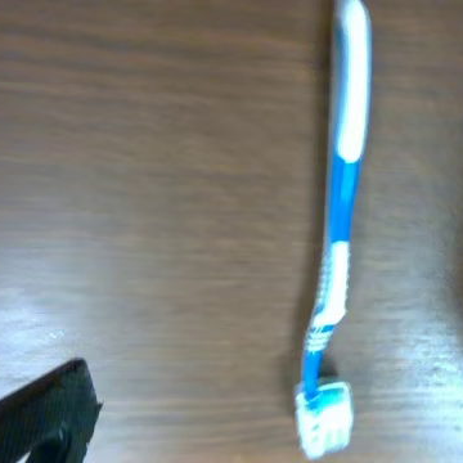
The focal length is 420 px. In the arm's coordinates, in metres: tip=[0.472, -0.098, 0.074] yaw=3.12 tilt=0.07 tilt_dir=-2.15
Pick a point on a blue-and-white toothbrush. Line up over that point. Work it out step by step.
Blue-and-white toothbrush: pixel (324, 412)
Going straight down, the gripper lands at: (285, 242)
Gap right in the image ≈ 0.019 m
Gap up in the image ≈ -0.083 m
Image right, in the arm's axes = (cos(yaw), sin(yaw)) = (cos(3.12), sin(3.12)) = (-1.000, 0.022)
Image up, in the arm's axes = (-sin(yaw), cos(yaw)) = (-0.022, -1.000)
Move = gap right · image right + gap up · image up = 0.019 · (-1.000, 0.022) + (-0.083) · (-0.022, -1.000) = (-0.017, 0.083) m
Goal = tip + move = (0.472, -0.098) + (-0.017, 0.083) = (0.455, -0.015) m
Distance to move = √((-0.017)² + 0.083²) = 0.085 m
Lined up already (within 0.02 m)? 0.085 ≥ 0.02, so no
